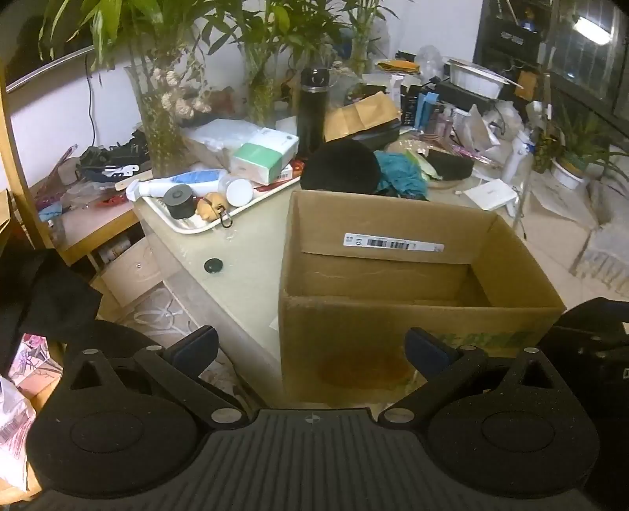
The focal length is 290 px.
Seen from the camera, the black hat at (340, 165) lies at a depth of 19.4 in.
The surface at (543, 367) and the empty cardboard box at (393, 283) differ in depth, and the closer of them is the surface at (543, 367).
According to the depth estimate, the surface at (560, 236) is 41.5 in from the camera.
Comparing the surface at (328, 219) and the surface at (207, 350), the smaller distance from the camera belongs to the surface at (207, 350).
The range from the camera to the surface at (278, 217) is 21.4 in.
